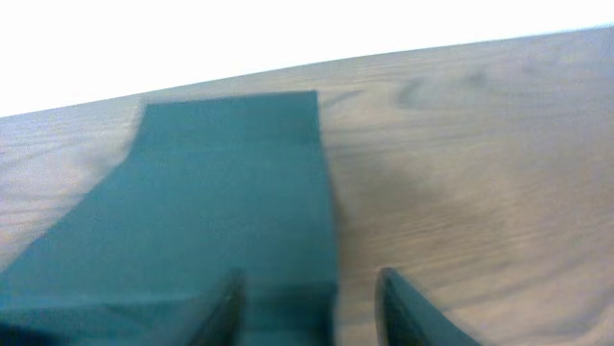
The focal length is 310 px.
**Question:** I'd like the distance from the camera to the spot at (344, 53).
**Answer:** about 40.2 cm

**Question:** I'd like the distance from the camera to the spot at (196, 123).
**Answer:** about 34.6 cm

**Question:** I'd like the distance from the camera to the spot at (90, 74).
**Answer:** about 35.8 cm

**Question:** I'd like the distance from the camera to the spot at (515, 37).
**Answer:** about 39.4 cm

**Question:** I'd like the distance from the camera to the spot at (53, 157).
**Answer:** about 33.1 cm

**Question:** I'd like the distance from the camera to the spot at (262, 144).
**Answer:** about 32.3 cm

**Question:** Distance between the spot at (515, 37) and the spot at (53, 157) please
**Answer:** about 56.4 cm

